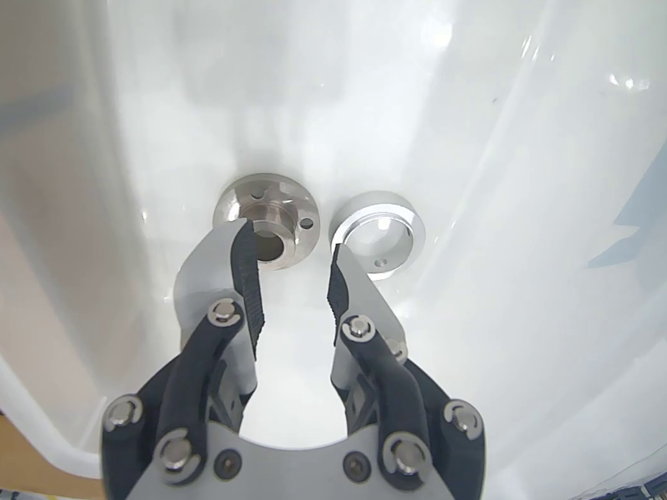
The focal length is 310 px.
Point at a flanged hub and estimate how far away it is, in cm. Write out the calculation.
Pixel: (293, 215)
Edge pixels: (232, 183), (311, 251)
Apparent size = √((311 - 232)² + (251 - 183)²) = 104 px
Physical size ≈ 5.3 cm
Distance = focal length · physical size / apparent size = 310 · 5.3 / 104 = 15.8 cm
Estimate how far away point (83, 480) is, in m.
0.26
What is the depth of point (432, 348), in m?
0.24
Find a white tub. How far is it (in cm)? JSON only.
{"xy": [22, 166], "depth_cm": 9.2}
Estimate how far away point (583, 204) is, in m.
0.16
